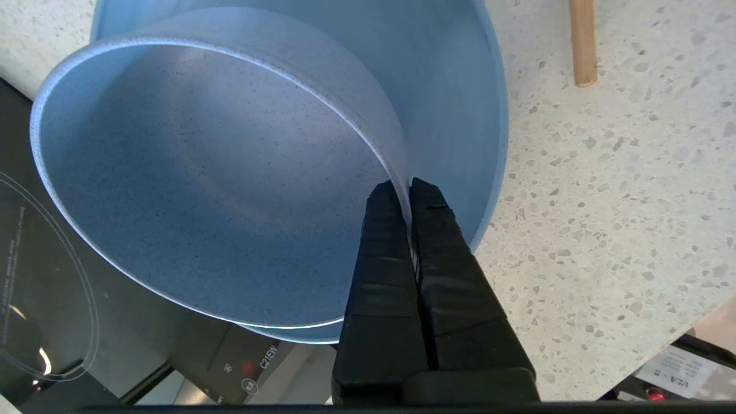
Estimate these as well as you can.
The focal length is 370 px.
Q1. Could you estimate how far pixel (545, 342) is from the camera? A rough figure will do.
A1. 0.17m from the camera.

